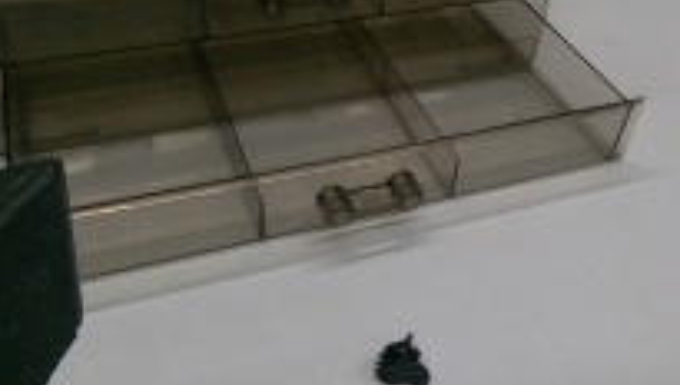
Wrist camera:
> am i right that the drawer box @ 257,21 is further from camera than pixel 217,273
yes
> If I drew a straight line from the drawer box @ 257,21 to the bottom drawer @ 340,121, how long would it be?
5.3 cm
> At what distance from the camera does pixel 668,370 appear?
21.2 cm
